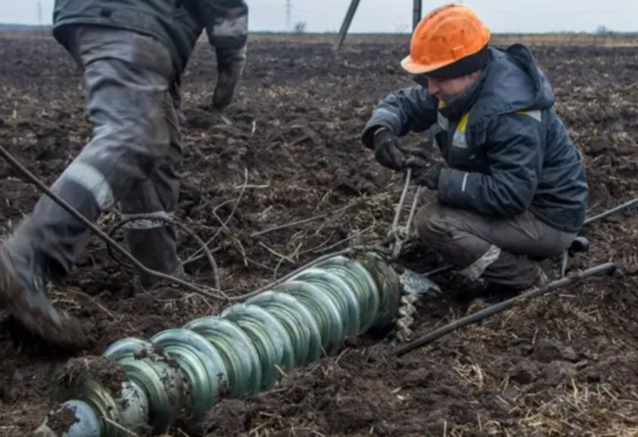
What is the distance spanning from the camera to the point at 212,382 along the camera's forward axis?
343 cm

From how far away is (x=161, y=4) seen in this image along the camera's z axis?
4645 mm

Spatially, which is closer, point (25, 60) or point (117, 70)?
point (117, 70)

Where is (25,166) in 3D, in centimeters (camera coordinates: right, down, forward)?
(-226, -40, 776)

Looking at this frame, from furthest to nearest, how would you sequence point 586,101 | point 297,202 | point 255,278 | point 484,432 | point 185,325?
point 586,101 > point 297,202 > point 255,278 > point 185,325 > point 484,432

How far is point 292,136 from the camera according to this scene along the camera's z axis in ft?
30.5

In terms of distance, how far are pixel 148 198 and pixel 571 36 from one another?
109ft

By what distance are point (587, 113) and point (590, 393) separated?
732cm

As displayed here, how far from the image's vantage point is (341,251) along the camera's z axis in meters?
4.71

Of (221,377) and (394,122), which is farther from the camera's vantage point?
(394,122)

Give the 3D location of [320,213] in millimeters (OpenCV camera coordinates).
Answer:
(7, -30, 6648)

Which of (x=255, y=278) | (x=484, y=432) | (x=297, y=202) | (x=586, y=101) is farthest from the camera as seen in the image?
(x=586, y=101)

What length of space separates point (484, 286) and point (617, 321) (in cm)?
73

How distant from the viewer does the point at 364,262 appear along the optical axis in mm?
4637

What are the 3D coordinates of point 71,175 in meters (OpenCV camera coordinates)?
(-1.00, -0.17, 4.09)

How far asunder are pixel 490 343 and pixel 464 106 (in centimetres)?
121

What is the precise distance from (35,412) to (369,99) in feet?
31.5

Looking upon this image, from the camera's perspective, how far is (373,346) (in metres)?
4.28

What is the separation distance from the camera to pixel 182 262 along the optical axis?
17.6 feet

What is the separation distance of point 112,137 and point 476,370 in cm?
177

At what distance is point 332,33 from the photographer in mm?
43562

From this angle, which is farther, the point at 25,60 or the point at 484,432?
the point at 25,60

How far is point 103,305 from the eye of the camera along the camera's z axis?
16.0 ft
